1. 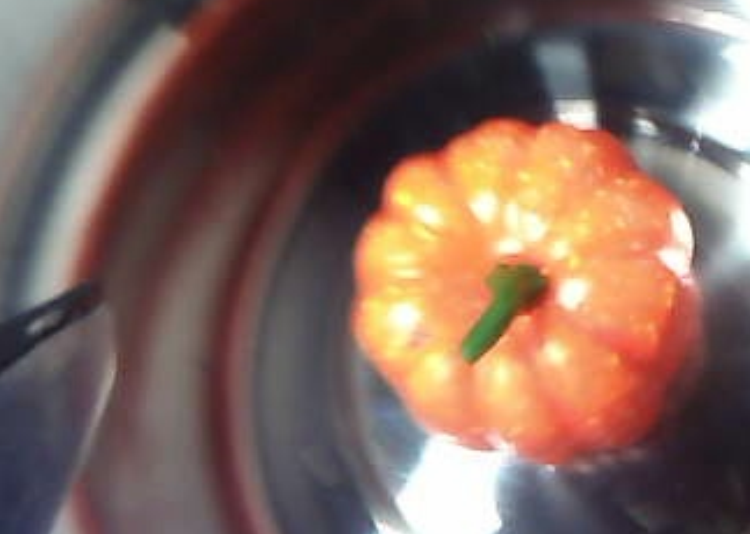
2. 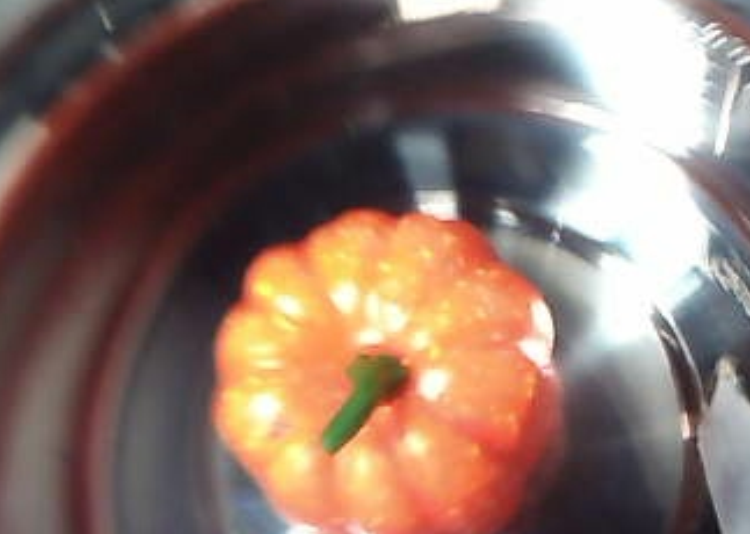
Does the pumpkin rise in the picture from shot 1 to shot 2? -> no
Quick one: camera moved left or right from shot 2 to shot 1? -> left
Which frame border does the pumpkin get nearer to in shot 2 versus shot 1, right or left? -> left
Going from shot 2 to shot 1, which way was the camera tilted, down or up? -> down
